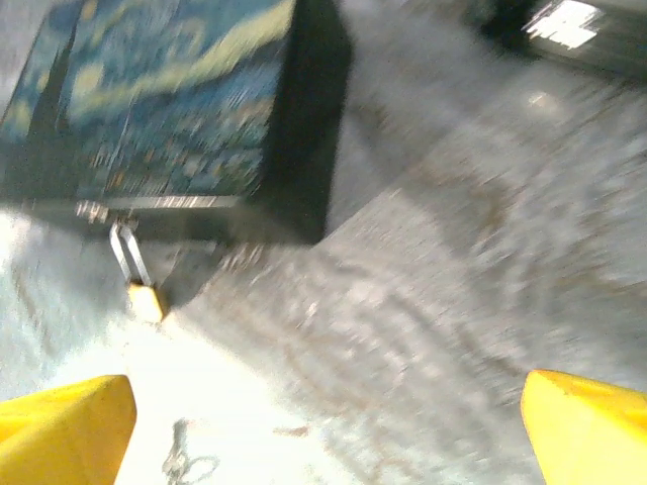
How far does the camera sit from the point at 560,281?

It's about 20.0 centimeters away.

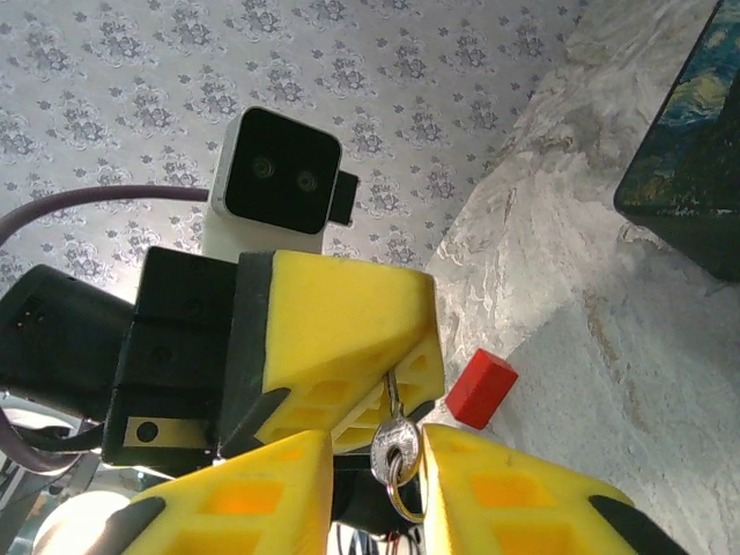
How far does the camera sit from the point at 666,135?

It's about 23.6 centimeters away.

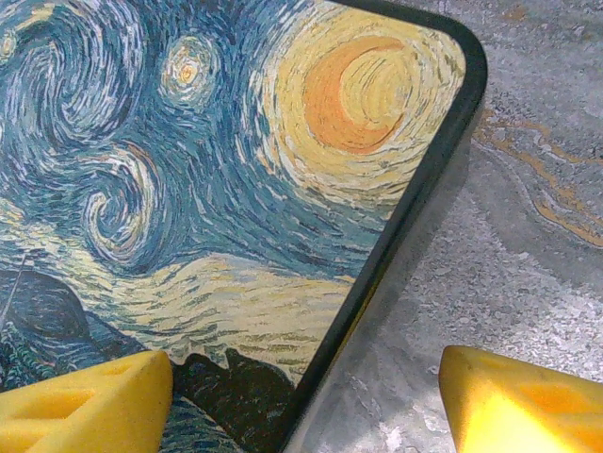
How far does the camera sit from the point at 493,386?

It's about 6.9 centimeters away.

